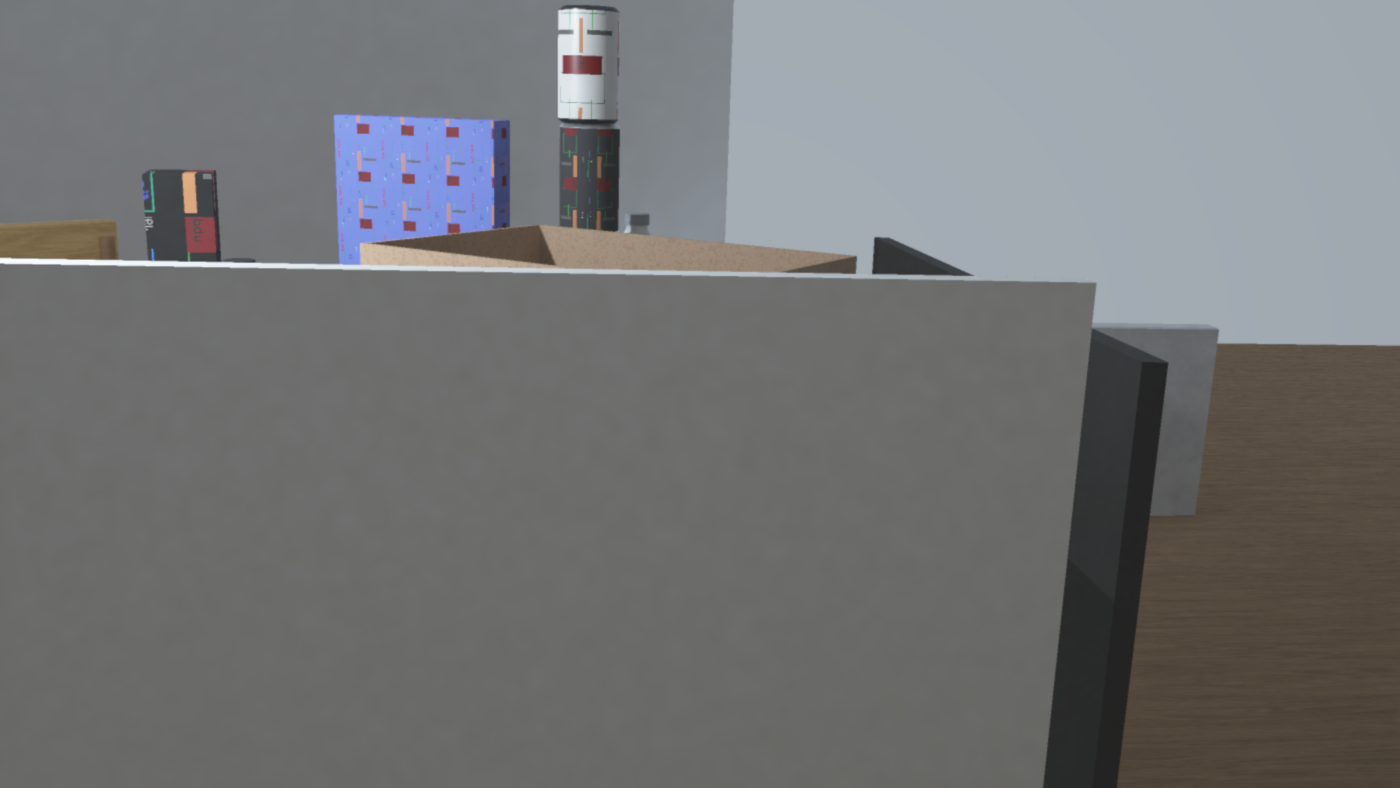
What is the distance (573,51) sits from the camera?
4.297 ft

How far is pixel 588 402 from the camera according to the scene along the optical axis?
77.0 centimetres

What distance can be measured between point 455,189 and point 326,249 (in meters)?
3.917

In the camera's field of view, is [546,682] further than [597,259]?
No

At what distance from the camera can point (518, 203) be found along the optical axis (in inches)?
227.57

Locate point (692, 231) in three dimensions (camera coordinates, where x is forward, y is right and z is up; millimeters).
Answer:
(6720, -41, 885)

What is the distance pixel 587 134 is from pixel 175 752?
77.1 centimetres

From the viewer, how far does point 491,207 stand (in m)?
1.376

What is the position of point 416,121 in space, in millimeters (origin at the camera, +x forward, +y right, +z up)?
(1371, -315, 303)

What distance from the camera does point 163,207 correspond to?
1285 mm

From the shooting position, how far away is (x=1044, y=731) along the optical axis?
0.856 metres

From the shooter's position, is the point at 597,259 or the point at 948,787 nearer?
the point at 948,787

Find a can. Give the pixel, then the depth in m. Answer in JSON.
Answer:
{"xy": [588, 64], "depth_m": 1.310}

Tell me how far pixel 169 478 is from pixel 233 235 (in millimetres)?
4318

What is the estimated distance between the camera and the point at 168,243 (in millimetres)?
1295

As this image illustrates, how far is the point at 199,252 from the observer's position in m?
1.306

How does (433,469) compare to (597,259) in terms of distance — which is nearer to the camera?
(433,469)

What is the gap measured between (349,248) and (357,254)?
0.038 ft
